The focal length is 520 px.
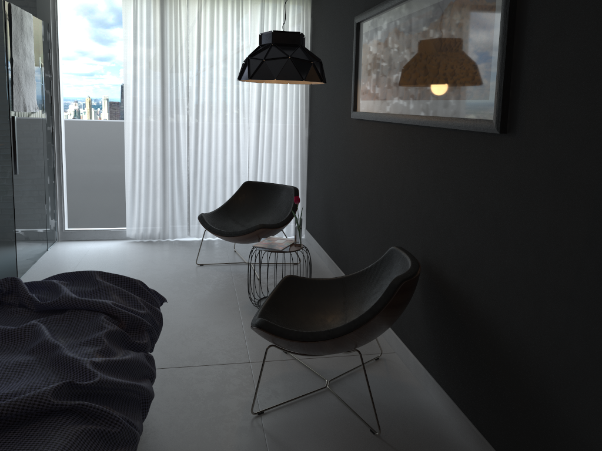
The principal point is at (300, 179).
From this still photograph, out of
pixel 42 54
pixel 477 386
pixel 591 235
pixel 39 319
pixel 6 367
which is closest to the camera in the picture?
pixel 591 235

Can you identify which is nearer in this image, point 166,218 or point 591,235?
point 591,235

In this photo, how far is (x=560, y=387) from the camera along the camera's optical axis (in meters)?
1.67

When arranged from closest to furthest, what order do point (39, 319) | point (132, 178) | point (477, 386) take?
1. point (39, 319)
2. point (477, 386)
3. point (132, 178)

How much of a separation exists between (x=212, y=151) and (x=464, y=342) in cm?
358

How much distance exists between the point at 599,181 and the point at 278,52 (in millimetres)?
2180

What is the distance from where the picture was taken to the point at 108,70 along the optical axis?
5.10 metres

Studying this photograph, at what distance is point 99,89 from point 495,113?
4.21 meters

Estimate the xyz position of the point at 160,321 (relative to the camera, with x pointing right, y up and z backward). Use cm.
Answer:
(-63, -64, -233)

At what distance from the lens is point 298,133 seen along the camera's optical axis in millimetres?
5389

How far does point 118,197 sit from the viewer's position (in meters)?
5.30

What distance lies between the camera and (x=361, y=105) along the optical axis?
3.68 meters

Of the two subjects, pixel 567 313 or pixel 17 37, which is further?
pixel 17 37

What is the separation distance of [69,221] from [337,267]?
2.82 m

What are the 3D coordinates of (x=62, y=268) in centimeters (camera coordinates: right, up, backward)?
(-200, -75, -435)

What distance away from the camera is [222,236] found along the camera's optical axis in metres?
4.25

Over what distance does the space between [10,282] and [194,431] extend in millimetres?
1016

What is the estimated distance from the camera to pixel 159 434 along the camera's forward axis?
7.32ft

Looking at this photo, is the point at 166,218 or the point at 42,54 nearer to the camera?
the point at 42,54

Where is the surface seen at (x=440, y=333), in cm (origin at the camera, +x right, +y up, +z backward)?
(67, -75, -250)

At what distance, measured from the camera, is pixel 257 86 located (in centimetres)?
530

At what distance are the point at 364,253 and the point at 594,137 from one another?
7.31 feet

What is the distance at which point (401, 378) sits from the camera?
2.75 meters
